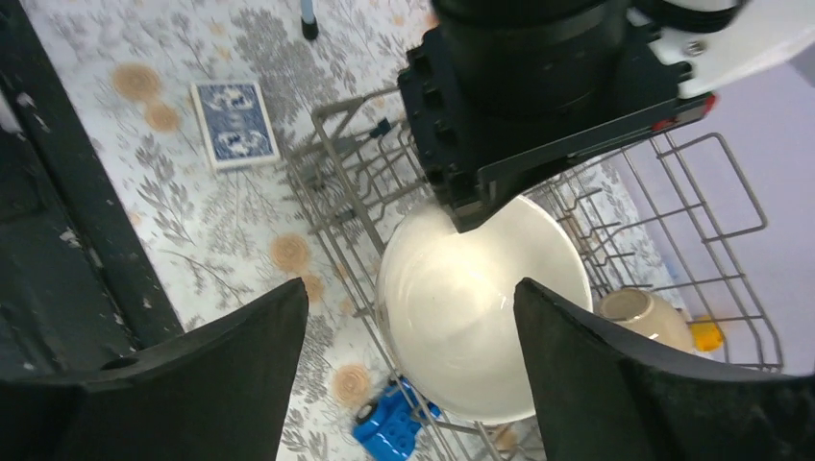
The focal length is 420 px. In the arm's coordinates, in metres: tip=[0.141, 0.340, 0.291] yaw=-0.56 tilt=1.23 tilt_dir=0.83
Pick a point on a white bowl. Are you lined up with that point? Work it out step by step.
White bowl: at (451, 273)
Going straight down, the gripper lands at: (277, 338)
Offset right in the picture ≈ 0.067 m
Offset up in the picture ≈ 0.028 m
Picture right, in the arm's axes = (cos(yaw), sin(yaw)) = (cos(-0.56), sin(-0.56)) = (0.847, -0.531)
Picture up, in the arm's axes = (-sin(yaw), cos(yaw)) = (0.531, 0.847)
Move = offset right × picture right + offset up × picture up = 0.067 × (0.847, -0.531) + 0.028 × (0.531, 0.847) = (0.072, -0.012) m
New position = tip + move = (0.141, 0.340) + (0.072, -0.012) = (0.213, 0.328) m
Distance to move = √(0.072² + (-0.012)²) = 0.073 m
Lined up (within 0.02 m)? 0.073 ≥ 0.02, so no
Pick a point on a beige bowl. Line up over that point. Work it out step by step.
Beige bowl: at (629, 306)
Going straight down, the gripper lands at: (277, 338)
Offset right in the picture ≈ 0.375 m
Offset up in the picture ≈ 0.039 m
Picture right, in the arm's axes = (cos(yaw), sin(yaw)) = (cos(-0.56), sin(-0.56)) = (0.847, -0.531)
Picture up, in the arm's axes = (-sin(yaw), cos(yaw)) = (0.531, 0.847)
Move = offset right × picture right + offset up × picture up = 0.375 × (0.847, -0.531) + 0.039 × (0.531, 0.847) = (0.338, -0.166) m
New position = tip + move = (0.141, 0.340) + (0.338, -0.166) = (0.479, 0.174) m
Distance to move = √(0.338² + (-0.166)²) = 0.377 m
Lined up before the move (within 0.02 m)? 0.377 ≥ 0.02, so no
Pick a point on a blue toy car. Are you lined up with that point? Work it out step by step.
Blue toy car: at (385, 429)
Going straight down, the gripper lands at: (277, 338)
Offset right in the picture ≈ 0.100 m
Offset up in the picture ≈ -0.082 m
Picture right, in the arm's axes = (cos(yaw), sin(yaw)) = (cos(-0.56), sin(-0.56)) = (0.847, -0.531)
Picture up, in the arm's axes = (-sin(yaw), cos(yaw)) = (0.531, 0.847)
Move = offset right × picture right + offset up × picture up = 0.100 × (0.847, -0.531) + (-0.082) × (0.531, 0.847) = (0.041, -0.123) m
New position = tip + move = (0.141, 0.340) + (0.041, -0.123) = (0.182, 0.217) m
Distance to move = √(0.041² + (-0.123)²) = 0.130 m
Lined up (within 0.02 m)? 0.130 ≥ 0.02, so no
